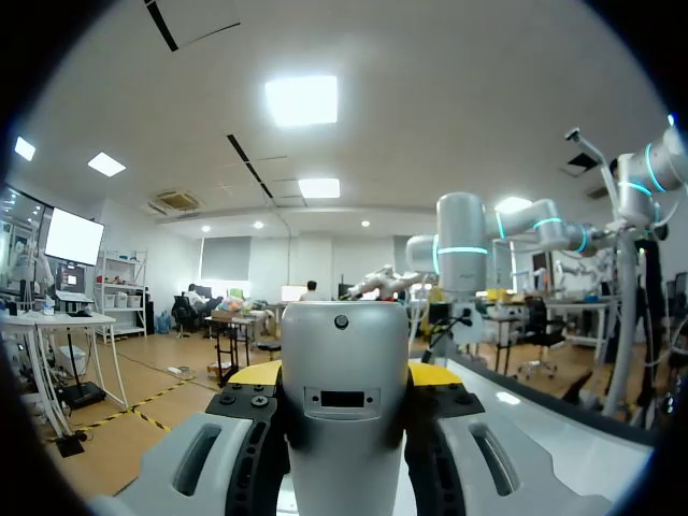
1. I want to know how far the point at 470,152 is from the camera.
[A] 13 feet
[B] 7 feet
[B]
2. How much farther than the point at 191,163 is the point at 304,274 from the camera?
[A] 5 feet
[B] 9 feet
[B]
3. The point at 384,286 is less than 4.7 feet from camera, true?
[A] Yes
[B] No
[B]
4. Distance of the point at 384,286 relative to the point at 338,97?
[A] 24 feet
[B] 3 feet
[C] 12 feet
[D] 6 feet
[D]
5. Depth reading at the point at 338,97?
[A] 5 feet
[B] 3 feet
[A]
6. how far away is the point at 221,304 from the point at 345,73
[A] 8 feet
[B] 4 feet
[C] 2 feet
[A]
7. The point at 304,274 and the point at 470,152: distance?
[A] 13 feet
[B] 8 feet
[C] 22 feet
[A]
